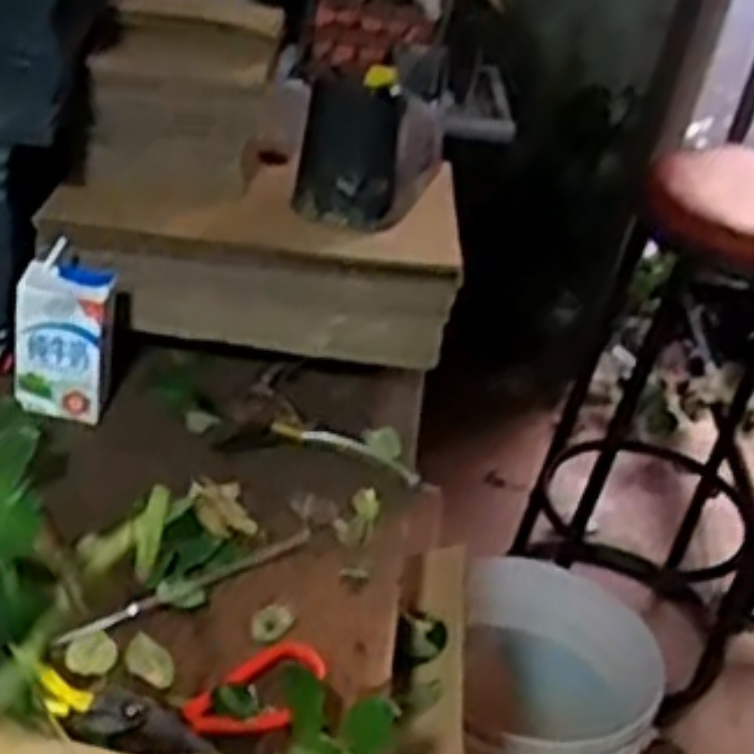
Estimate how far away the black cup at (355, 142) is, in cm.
101.6
